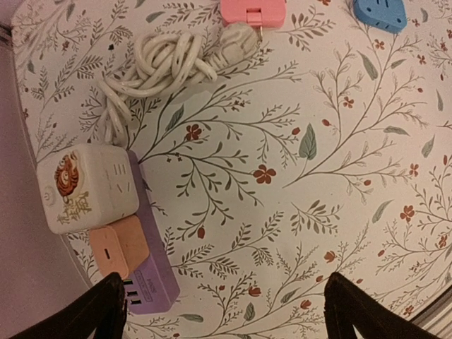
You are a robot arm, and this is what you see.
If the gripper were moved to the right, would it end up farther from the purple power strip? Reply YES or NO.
YES.
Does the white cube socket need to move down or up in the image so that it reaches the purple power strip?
down
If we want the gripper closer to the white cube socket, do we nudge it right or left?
left
